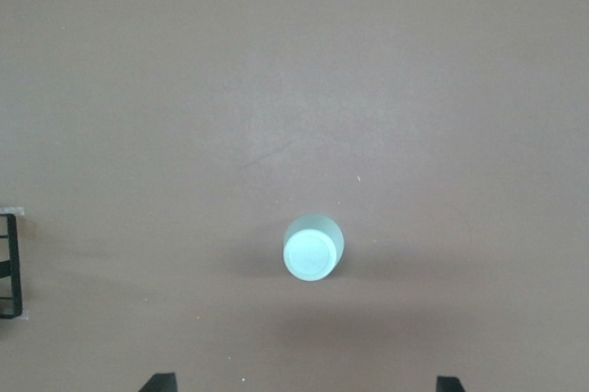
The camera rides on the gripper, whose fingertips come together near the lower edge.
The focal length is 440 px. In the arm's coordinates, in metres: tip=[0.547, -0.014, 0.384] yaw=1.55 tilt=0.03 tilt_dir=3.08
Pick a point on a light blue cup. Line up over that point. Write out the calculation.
Light blue cup: pixel (313, 247)
Spot straight below the gripper: (327, 259)
Error right in the picture ≈ -0.014 m
Error up in the picture ≈ 0.014 m
Picture right, in the arm's axes = (cos(yaw), sin(yaw)) = (cos(1.55), sin(1.55)) = (0.021, 1.000)
Picture up, in the arm's axes = (-sin(yaw), cos(yaw)) = (-1.000, 0.021)
Move = error right × picture right + error up × picture up = -0.014 × (0.021, 1.000) + 0.014 × (-1.000, 0.021) = (-0.014, -0.014) m
Goal = tip + move = (0.547, -0.014) + (-0.014, -0.014) = (0.533, -0.028) m
Distance to move = √((-0.014)² + (-0.014)²) = 0.01980 m
Already lined up (within 0.02 m)? 0.01980 < 0.02, so yes
